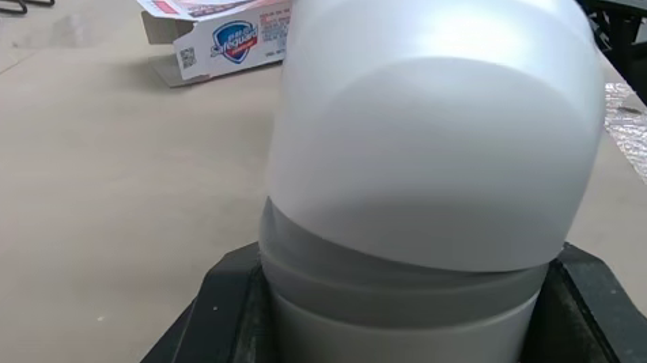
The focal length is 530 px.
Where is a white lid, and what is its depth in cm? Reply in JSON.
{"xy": [436, 136], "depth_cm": 6.0}
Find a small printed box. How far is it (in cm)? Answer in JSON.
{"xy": [224, 30], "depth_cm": 30.4}
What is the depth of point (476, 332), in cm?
7.2
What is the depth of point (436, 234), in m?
0.063
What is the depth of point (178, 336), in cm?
6.7
